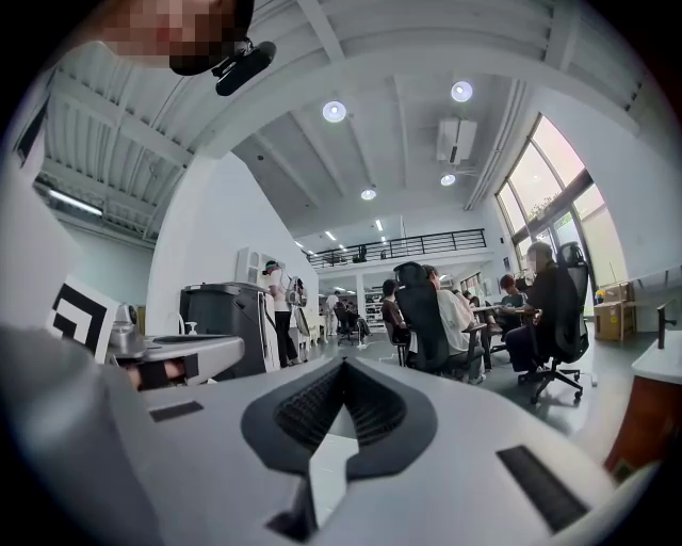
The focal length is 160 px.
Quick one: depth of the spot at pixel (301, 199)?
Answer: Its depth is about 6622 mm.
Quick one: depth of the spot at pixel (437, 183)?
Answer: Its depth is about 5579 mm.
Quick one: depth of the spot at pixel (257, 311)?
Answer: Its depth is about 1151 mm.
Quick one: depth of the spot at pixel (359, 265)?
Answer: Its depth is about 6247 mm.
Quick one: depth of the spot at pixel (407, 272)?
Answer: Its depth is about 1141 mm.
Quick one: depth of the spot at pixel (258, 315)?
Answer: Its depth is about 1153 mm.
